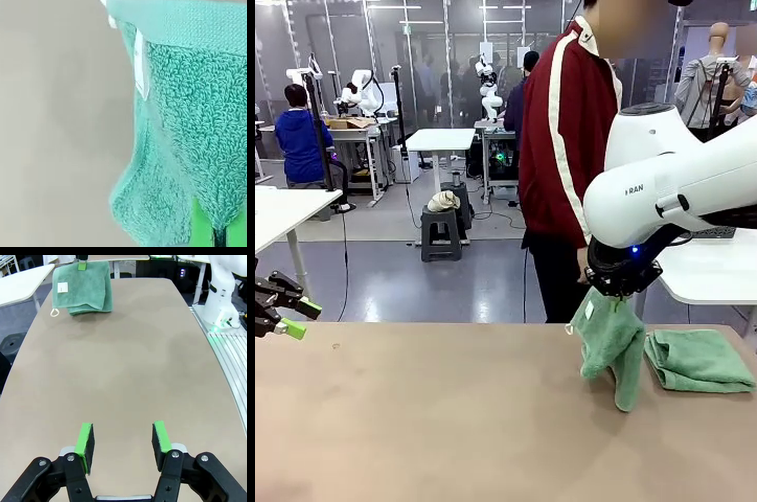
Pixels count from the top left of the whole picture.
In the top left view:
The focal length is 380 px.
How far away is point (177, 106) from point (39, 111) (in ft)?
0.78

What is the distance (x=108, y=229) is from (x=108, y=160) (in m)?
0.07

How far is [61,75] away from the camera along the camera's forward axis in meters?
0.33

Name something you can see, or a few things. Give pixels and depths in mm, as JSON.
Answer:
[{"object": "held towel", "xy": [206, 105], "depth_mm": 120}]

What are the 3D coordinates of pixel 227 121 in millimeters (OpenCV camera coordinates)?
(33, -1, 119)

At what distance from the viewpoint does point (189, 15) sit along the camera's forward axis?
0.12m

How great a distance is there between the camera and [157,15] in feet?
0.42

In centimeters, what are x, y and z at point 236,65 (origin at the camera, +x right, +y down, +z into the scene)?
(3.6, -1.9, 11.7)

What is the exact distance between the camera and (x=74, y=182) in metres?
0.35

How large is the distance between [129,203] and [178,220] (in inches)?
1.72

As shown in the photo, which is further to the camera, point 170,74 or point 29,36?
point 29,36

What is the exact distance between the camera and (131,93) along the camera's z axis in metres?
0.33

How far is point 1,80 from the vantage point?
342 mm

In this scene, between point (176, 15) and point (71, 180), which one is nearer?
point (176, 15)

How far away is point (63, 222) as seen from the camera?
358 millimetres

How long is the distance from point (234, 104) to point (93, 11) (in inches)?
9.02

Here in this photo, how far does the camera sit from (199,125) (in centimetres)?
12.1
